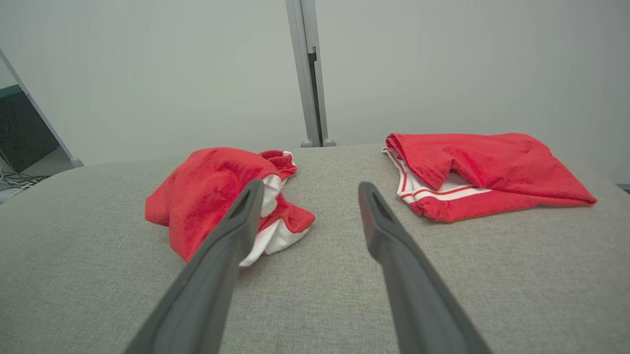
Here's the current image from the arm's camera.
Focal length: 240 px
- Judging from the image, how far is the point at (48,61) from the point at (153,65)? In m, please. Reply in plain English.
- The point at (48,61) and the point at (153,65) are 0.39 meters apart.
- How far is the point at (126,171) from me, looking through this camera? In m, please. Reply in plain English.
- The estimated depth of the point at (126,171) from the camera is 0.47 meters.
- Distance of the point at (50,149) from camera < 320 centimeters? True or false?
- True.
